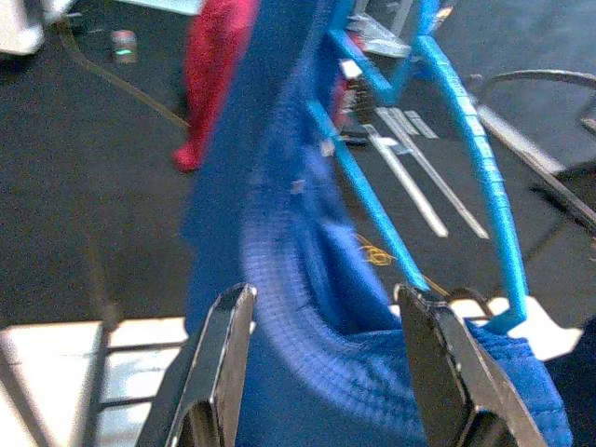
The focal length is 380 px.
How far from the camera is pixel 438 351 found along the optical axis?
82 mm

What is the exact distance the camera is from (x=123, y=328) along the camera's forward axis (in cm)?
85.6

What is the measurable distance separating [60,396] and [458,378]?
903mm

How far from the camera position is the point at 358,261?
0.708ft

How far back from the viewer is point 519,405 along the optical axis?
0.068 meters

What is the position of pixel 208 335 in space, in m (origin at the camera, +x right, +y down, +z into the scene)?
(-0.021, 0.025, 0.082)

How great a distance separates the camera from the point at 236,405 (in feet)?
0.282

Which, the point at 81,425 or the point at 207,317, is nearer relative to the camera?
the point at 207,317

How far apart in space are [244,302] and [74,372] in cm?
86.8

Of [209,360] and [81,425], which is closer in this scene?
[209,360]

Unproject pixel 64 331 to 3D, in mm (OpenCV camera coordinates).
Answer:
(-523, 238, 824)

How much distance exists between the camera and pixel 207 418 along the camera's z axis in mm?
68

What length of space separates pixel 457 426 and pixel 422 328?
0.024m

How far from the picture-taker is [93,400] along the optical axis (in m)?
0.663

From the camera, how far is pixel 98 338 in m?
0.734

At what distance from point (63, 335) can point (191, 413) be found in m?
0.930

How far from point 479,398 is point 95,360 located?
0.795 metres

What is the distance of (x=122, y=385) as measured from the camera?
0.780m

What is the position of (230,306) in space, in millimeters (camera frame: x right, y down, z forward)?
(-18, 20, 92)
